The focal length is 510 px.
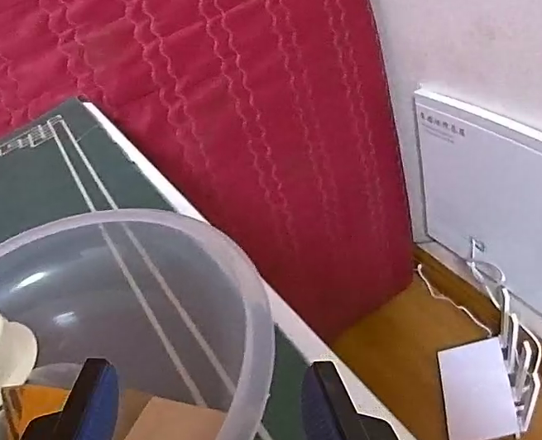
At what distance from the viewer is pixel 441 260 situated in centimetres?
104.4

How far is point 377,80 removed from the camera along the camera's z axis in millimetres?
871

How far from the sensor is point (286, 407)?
19.1 cm

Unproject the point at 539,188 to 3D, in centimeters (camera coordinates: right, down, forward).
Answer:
(40.5, -5.0, 69.0)

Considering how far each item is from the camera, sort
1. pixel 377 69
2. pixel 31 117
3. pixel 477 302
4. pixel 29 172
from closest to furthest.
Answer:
pixel 29 172 < pixel 31 117 < pixel 377 69 < pixel 477 302

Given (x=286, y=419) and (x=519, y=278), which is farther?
(x=519, y=278)

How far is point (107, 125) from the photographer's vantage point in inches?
19.30

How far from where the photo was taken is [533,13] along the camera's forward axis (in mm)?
562

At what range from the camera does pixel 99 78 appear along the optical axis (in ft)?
2.073

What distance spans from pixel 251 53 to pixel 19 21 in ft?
1.087

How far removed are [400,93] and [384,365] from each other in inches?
21.16

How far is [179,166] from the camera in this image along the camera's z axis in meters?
0.729

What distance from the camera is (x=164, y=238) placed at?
0.864ft

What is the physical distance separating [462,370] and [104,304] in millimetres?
846

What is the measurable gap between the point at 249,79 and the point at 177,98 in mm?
115

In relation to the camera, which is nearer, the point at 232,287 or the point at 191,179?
the point at 232,287

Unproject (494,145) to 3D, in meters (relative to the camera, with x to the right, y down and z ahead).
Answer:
(0.351, -0.116, 0.739)

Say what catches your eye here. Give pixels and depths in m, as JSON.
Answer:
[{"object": "bowl", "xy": [255, 341], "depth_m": 0.176}]
